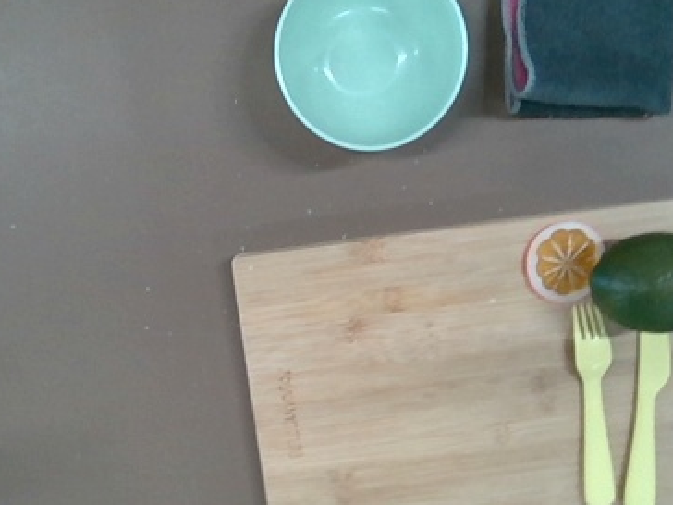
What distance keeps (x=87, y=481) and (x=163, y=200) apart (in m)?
0.225

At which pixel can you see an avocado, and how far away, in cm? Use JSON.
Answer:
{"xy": [662, 283], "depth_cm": 46.4}

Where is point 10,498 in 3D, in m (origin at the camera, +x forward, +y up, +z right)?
(0.528, -0.190, -0.253)

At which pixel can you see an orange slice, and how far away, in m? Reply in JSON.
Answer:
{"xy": [562, 261], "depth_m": 0.512}

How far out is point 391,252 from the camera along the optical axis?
0.507 m

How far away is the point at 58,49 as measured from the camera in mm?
482

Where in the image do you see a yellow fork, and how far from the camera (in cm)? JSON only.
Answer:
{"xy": [594, 406], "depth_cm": 53.1}

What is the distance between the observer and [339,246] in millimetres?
503

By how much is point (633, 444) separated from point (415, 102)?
11.74 inches

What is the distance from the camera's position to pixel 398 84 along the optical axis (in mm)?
488

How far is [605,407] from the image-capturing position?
534 millimetres

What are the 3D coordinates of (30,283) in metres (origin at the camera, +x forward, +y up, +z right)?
(0.505, -0.023, -0.223)

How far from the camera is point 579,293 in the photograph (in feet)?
1.692

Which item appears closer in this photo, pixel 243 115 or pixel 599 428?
pixel 243 115

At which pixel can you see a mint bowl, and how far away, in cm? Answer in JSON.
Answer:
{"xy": [368, 49], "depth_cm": 48.7}

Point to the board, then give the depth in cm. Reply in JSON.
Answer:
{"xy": [424, 383], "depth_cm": 52.3}

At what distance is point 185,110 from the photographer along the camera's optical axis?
49.6 centimetres

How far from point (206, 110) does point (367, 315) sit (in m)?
0.183

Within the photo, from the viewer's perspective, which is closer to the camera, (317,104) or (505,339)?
(317,104)

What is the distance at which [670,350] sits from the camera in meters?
0.530

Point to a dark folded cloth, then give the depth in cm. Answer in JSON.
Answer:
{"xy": [590, 6], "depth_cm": 48.8}

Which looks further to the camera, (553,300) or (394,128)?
(553,300)

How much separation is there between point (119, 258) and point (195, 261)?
0.180 ft
